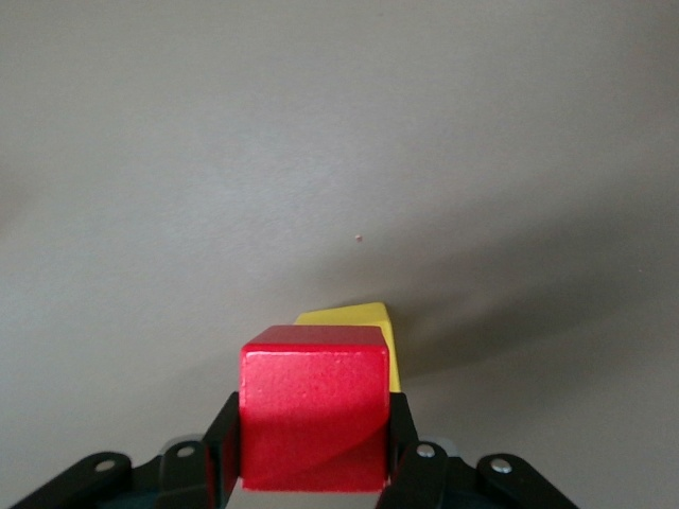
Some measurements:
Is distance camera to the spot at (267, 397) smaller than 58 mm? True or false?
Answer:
false
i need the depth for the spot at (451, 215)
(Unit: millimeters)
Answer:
232
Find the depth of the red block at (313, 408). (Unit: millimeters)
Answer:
133
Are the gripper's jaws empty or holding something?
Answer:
Holding something
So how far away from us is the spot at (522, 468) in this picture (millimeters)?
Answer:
105
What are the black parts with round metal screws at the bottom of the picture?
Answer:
The jaws of a gripper
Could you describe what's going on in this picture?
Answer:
A black gripper at the bottom of the view has a red block between its jaws. A yellow block sits just behind it, partly hidden, on a plain grey surface. Soft shadows stretch across the surface to the right, and there is a tiny reddish speck further up.
